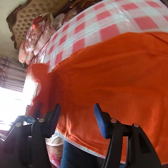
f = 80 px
**Question:** Does the orange fabric at (115, 77) fall at a range of less than 30 cm from the camera? (Y/N)
**Answer:** Y

**Question:** How much more distant than the spot at (93, 69) is the pillows at (35, 38) (centimeters)?
**Answer:** About 64.6 cm further away.

**Question:** What's the straight distance from the pillows at (35, 38) over to the spot at (93, 69) (centimeters)?
**Answer:** ~111.5 cm

**Question:** From the camera, how far is the spot at (42, 129) (centimeters)?
**Answer:** About 6.0 cm.

